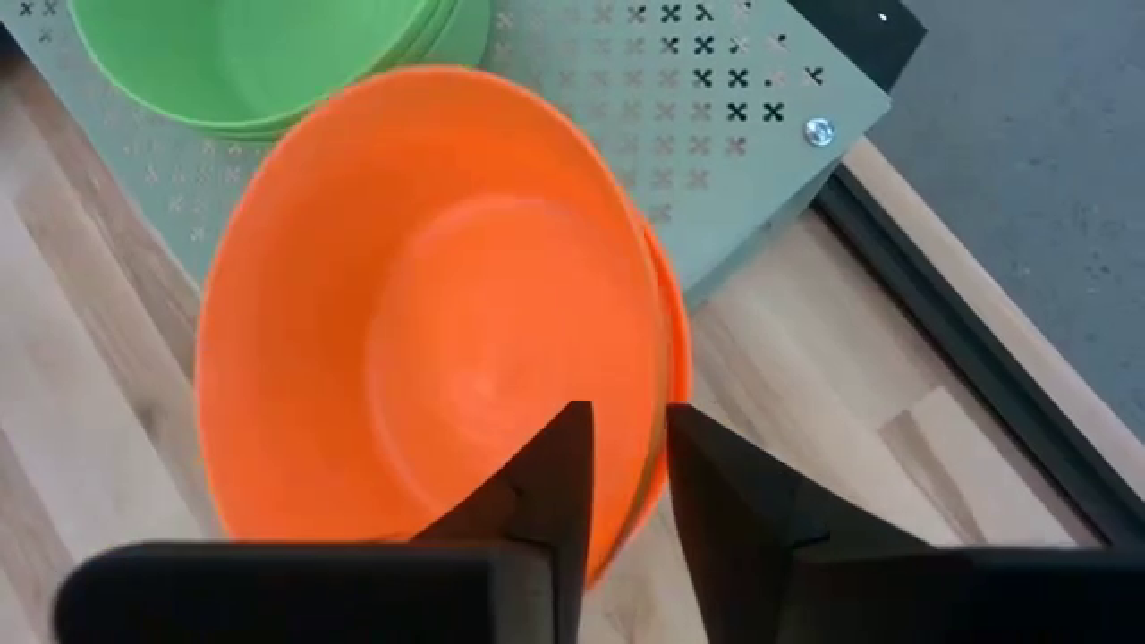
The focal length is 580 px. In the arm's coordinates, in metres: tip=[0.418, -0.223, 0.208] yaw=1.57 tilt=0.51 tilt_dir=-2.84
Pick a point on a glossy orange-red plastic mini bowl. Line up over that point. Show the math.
Glossy orange-red plastic mini bowl: pixel (432, 297)
Where the gripper would land: (643, 420)
Error right in the image ≈ -0.057 m
Error up in the image ≈ 0.032 m
Image right, in the arm's axes = (cos(yaw), sin(yaw)) = (cos(1.57), sin(1.57)) = (0.001, 1.000)
Image up, in the arm's axes = (-sin(yaw), cos(yaw)) = (-1.000, 0.001)
Move = error right × image right + error up × image up = -0.057 × (0.001, 1.000) + 0.032 × (-1.000, 0.001) = (-0.032, -0.057) m
New position = tip + move = (0.418, -0.223) + (-0.032, -0.057) = (0.386, -0.280) m
Length of the move = √((-0.032)² + (-0.057)²) = 0.065 m
Lined up before the move (within 0.02 m)? 0.065 ≥ 0.02, so no
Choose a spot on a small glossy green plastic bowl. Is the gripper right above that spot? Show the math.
Small glossy green plastic bowl: pixel (228, 63)
Where the gripper would land: (643, 420)
Error right in the image ≈ -0.138 m
Error up in the image ≈ 0.116 m
Image right, in the arm's axes = (cos(yaw), sin(yaw)) = (cos(1.57), sin(1.57)) = (0.001, 1.000)
Image up, in the arm's axes = (-sin(yaw), cos(yaw)) = (-1.000, 0.001)
Move = error right × image right + error up × image up = -0.138 × (0.001, 1.000) + 0.116 × (-1.000, 0.001) = (-0.116, -0.138) m
New position = tip + move = (0.418, -0.223) + (-0.116, -0.138) = (0.302, -0.361) m
Length of the move = √((-0.116)² + (-0.138)²) = 0.180 m
Lined up (within 0.02 m)? 0.180 ≥ 0.02, so no
